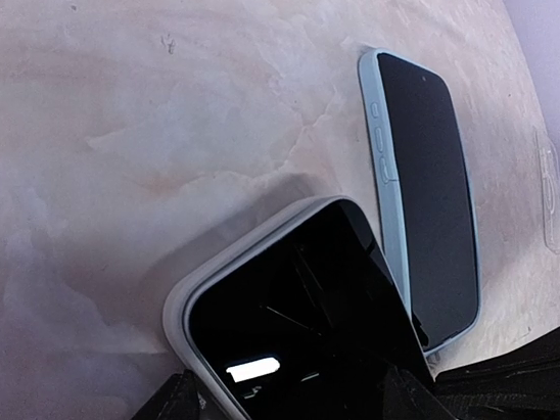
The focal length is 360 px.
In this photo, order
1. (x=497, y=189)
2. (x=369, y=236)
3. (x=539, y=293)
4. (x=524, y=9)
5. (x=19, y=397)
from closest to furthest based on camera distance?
(x=19, y=397), (x=369, y=236), (x=497, y=189), (x=539, y=293), (x=524, y=9)

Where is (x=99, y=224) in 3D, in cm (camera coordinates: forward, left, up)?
(9.1, 5.0, -0.4)

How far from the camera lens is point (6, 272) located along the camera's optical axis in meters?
0.074

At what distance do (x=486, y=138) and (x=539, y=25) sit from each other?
44.3cm

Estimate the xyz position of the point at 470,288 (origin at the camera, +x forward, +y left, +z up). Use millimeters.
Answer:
(183, -108, -45)

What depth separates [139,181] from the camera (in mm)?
99

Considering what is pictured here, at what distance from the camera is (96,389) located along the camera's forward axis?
82mm

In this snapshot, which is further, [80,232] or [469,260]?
[469,260]

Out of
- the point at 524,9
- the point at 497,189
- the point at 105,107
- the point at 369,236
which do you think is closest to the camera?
the point at 105,107

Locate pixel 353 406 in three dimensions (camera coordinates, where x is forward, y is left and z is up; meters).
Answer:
(0.116, -0.026, -0.071)

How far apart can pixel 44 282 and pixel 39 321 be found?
0.035 ft

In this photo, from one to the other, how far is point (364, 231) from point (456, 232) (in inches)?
3.27

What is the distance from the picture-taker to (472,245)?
18.8 cm

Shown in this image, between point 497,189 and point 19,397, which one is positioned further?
point 497,189

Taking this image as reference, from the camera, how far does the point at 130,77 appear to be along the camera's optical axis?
101mm

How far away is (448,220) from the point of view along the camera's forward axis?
174 mm

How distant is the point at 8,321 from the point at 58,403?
26 mm

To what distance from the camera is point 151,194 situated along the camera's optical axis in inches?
3.98

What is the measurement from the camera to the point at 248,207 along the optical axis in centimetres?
12.0

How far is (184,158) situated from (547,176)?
1.512 feet

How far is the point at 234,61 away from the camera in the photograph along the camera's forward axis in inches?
4.89

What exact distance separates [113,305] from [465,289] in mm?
174

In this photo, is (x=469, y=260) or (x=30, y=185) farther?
(x=469, y=260)
